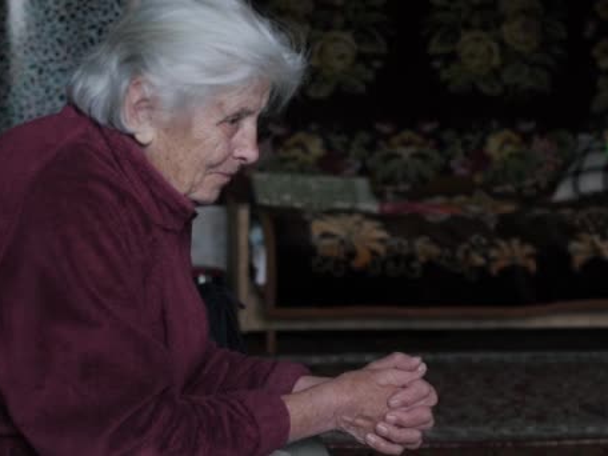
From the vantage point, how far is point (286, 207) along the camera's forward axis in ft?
15.9

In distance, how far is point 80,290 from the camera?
1.05 metres

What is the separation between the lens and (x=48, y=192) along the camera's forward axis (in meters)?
1.11

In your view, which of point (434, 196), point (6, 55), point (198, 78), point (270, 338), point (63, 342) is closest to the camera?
point (63, 342)

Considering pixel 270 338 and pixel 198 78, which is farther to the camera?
pixel 270 338

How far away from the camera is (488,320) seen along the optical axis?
4489 mm

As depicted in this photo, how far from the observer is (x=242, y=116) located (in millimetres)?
1339

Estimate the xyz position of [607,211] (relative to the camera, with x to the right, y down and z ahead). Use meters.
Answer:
(1.23, -0.07, 4.66)

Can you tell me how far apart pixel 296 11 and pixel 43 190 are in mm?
5168

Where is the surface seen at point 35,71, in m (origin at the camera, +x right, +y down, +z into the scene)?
(-0.79, -0.46, 3.34)

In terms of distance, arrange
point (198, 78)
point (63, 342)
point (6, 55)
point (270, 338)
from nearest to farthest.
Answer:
1. point (63, 342)
2. point (198, 78)
3. point (6, 55)
4. point (270, 338)

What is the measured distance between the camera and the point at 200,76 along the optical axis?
1.23 m

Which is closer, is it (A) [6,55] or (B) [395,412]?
(B) [395,412]

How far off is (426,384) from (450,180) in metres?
4.86

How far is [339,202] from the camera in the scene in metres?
5.61

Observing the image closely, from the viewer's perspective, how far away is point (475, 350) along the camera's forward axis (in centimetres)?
463

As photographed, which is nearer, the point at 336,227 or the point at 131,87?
the point at 131,87

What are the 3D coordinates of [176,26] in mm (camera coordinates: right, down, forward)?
(-137, -218, 1222)

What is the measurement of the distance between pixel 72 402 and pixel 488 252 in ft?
11.4

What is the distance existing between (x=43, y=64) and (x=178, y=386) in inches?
86.9

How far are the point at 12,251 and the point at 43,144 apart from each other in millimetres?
163

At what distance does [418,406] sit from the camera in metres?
1.38

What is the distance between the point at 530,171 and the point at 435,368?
2408 mm
